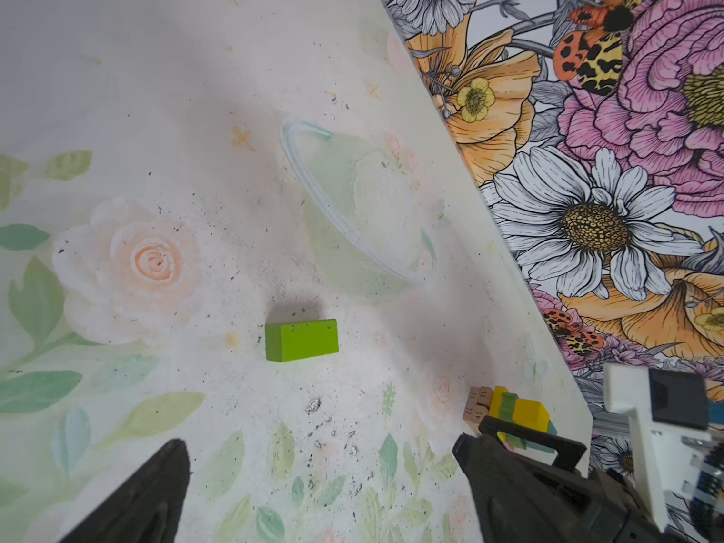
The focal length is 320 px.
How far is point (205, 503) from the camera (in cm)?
24.2
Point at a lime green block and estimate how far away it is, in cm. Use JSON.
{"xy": [300, 340], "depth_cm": 27.5}
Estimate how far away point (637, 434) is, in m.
0.20
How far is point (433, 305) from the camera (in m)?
0.45
